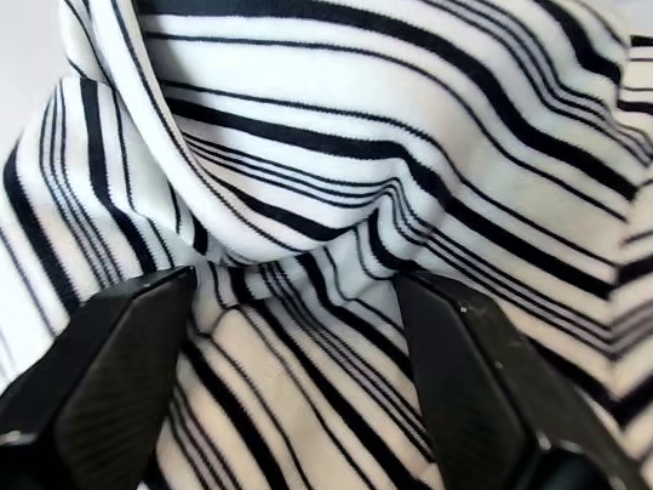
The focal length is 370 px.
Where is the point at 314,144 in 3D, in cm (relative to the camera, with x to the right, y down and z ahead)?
(-0.3, -2.2, 8.2)

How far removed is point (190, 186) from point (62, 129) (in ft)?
0.13

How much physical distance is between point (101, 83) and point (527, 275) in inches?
4.38

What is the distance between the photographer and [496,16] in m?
0.08

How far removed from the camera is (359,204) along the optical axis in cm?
8.7

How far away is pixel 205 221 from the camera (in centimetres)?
8.4

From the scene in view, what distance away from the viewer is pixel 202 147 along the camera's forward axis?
8.9cm

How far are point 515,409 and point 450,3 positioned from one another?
0.08m

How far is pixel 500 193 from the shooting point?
0.09 m

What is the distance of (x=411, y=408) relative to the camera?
85 mm

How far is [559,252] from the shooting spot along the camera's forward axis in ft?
0.30

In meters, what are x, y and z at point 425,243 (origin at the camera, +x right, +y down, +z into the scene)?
(0.025, 0.000, 0.093)

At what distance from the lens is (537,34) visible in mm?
86

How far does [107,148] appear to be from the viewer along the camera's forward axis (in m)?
0.09

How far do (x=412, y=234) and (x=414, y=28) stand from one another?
0.04m

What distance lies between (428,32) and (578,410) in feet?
0.24

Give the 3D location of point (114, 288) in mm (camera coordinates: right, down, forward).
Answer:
(-43, 9, 71)

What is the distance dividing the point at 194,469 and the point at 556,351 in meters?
0.08
